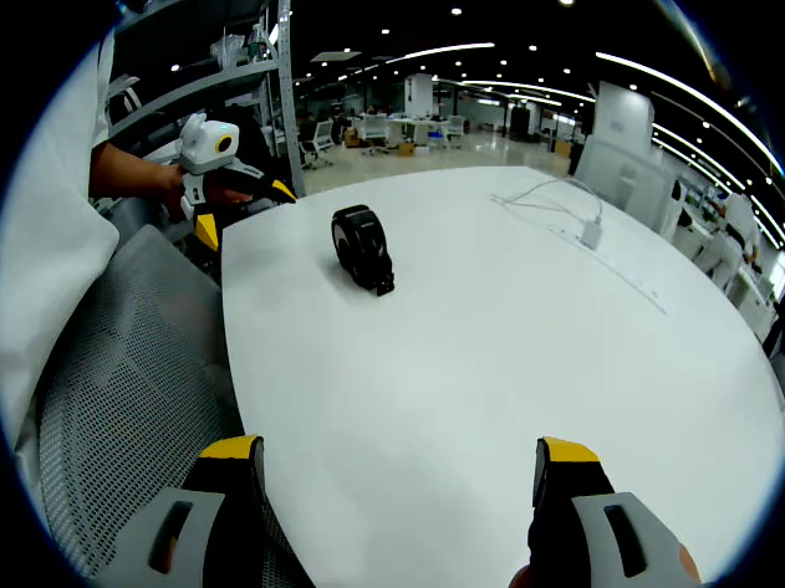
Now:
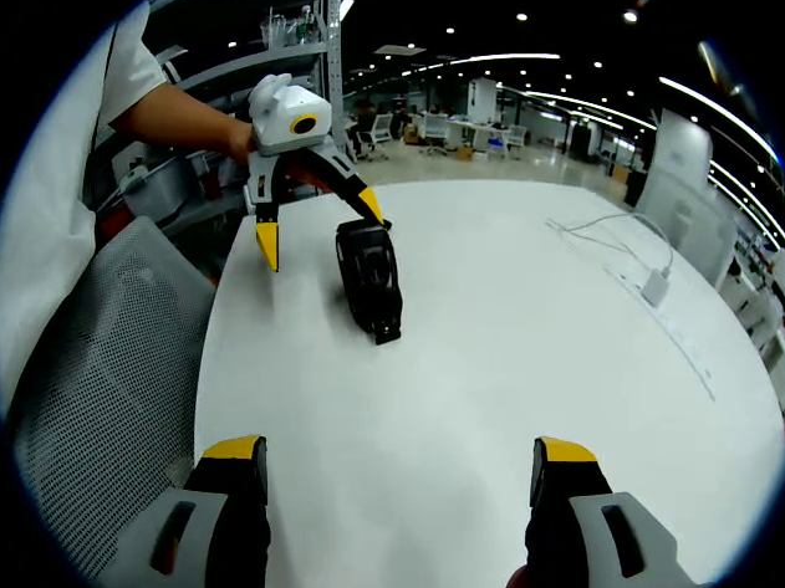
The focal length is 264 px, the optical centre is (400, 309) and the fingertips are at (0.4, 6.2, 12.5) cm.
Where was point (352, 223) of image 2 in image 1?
[346, 209]
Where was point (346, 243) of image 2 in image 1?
[344, 223]
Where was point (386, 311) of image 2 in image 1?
[380, 271]
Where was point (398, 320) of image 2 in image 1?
[391, 275]
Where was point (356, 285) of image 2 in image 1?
[355, 253]
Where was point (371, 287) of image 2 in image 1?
[368, 253]
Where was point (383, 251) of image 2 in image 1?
[375, 225]
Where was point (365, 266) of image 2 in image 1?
[364, 237]
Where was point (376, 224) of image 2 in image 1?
[364, 208]
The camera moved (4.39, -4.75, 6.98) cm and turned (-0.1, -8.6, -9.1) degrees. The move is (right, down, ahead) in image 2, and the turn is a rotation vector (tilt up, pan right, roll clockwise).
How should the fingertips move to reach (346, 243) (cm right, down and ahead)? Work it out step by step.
In image 1: (344, 223)
Lens distortion: small
Corrected for the turn = (344, 223) rotated by (0.1, 8.6, 9.1) degrees = (398, 219)
Shift in x = 398 - 346 = 52 px
Pixels from centre = 398 - 400 = -2 px
Depth = (focal length × move right - pixels from centre × move ahead) / shift = (264 × 4.39 - (-2) × 6.98) / 52 = (1158.96 - (-13.96)) / 52 = 1172.92 / 52 = 22.6 cm
Right of the camera ≈ -4.8 cm
Down from the camera ≈ -5.9 cm
From the fingertips = (right, down, depth) - fingertips = (-4.8, -5.9, 22.6) - (0.4, 6.2, 12.5) = (-5.2, -12.1, 10.1) cm
Between the fingers? no
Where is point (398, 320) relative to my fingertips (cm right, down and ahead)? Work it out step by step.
In image 1: (391, 275)
Lens distortion: small
Corrected for the turn = (391, 275) rotated by (0.1, 8.6, 9.1) degrees = (436, 276)
Shift in y = 276 - 320 = -44 px
Pixels from centre = 276 - 309 = -33 px
Depth = (focal length × move down - pixels from centre × move ahead) / shift = (264 × (-4.75) - (-33) × 6.98) / (-44) = (-1254 - (-230.34)) / (-44) = -1023.66 / (-44) = 23.3 cm
Right of the camera = (x - centre x) × depth / focal length = (398 - 400) × 23.3 / 264 = -0.2 cm
Down from the camera = (y - centre y) × depth / focal length = (320 - 309) × 23.3 / 264 = 1.0 cm
From the fingertips = (right, down, depth) - fingertips = (-0.2, 1.0, 23.3) - (0.4, 6.2, 12.5) = (-0.6, -5.2, 10.8) cm
Between the fingers? no
